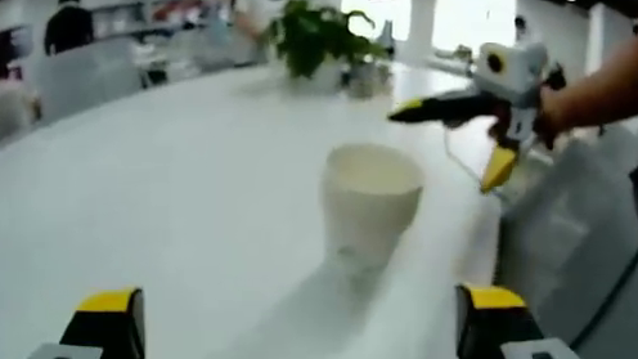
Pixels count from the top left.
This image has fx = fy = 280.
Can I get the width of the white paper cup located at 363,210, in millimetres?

68 mm

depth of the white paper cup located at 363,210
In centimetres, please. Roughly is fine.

17 cm

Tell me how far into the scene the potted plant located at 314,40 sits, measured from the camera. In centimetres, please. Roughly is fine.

71 cm

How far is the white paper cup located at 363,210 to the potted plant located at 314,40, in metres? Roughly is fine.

0.67 m

